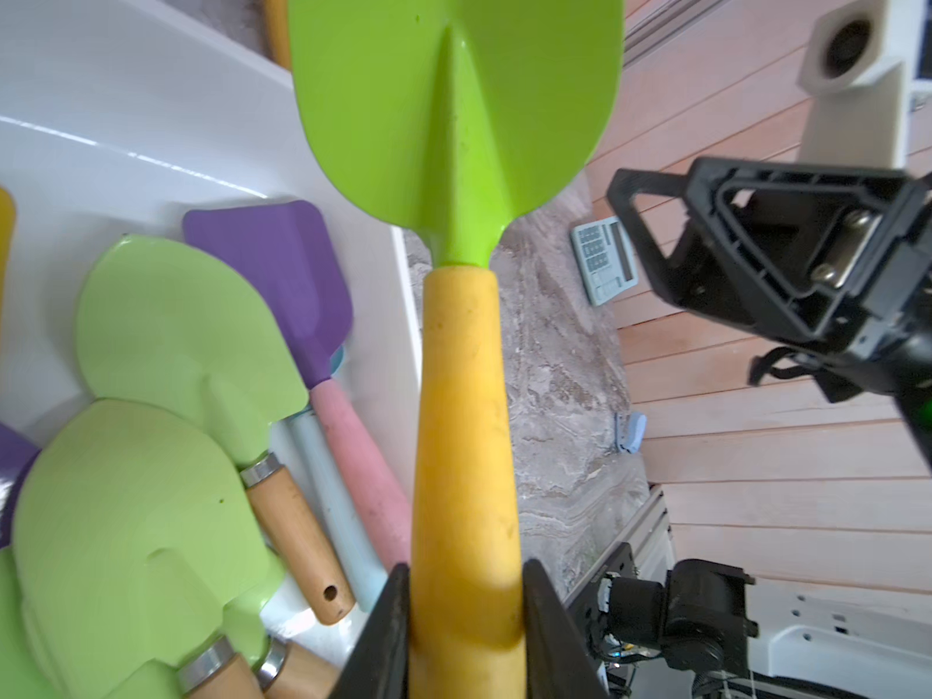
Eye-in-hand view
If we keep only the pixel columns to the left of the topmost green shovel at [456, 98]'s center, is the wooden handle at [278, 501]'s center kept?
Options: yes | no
yes
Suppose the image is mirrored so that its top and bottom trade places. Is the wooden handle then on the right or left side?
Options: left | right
left
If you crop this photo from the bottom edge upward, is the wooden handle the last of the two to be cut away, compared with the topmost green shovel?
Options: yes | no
no
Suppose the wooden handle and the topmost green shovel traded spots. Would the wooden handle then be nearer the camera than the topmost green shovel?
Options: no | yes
yes
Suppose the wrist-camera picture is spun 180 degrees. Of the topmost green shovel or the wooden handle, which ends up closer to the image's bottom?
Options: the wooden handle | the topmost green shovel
the topmost green shovel
